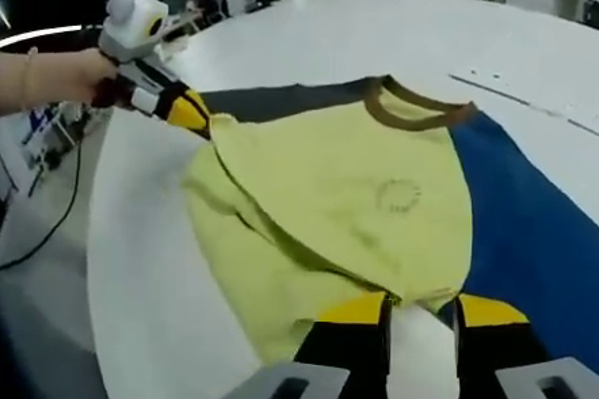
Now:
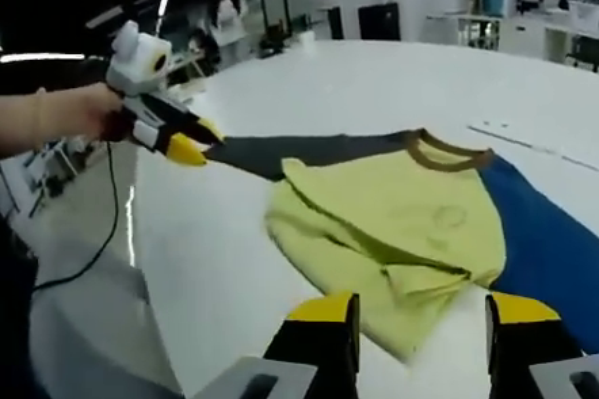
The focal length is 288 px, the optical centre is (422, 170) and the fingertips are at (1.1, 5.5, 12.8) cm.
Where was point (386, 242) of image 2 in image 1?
[287, 229]
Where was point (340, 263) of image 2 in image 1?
[242, 252]
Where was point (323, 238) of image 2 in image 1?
[232, 215]
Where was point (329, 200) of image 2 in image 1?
[244, 167]
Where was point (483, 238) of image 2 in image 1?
[445, 226]
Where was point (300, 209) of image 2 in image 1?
[215, 178]
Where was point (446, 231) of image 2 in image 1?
[388, 216]
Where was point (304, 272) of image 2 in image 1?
[208, 256]
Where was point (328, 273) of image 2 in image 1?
[230, 259]
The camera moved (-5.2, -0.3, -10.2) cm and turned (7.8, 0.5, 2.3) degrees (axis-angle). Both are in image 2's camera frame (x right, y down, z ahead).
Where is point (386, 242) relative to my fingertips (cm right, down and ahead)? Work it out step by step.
Match in image 1: (287, 229)
Lens distortion: noticeable, but triangulation still works here
Without the rotation = (287, 229) rotated by (-7.8, -0.5, -2.3) degrees = (282, 277)
Parallax in x = 282 - 386 = -104 px
Pixels from centre = 282 - 422 = -140 px
Depth = (focal length * move right - pixels from centre * move ahead) / parallax = (288 * (-5.2) - (-140) * (-10.2)) / (-104) = (-1497.6 - 1428) / (-104) = -2925.6 / (-104) = 28.1 cm
Right of the camera: about -3.6 cm
Down from the camera: about 7.2 cm
From the fingertips = (right, down, depth) - fingertips = (-3.6, 7.2, 28.1) - (1.1, 5.5, 12.8) = (-4.7, 1.7, 15.3) cm
Is that point where the fingertips would close? no
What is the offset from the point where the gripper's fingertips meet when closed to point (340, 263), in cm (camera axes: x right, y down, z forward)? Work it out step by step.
Match in image 1: (242, 252)
Lens distortion: too large to triangulate
Depth by eye: about 27.3 cm
Right of the camera: about -8.3 cm
Down from the camera: about 9.5 cm
From the fingertips = (right, down, depth) - fingertips = (-8.3, 9.5, 27.3) - (1.1, 5.5, 12.8) = (-9.4, 4.0, 14.5) cm
Is that point where the fingertips would close? no
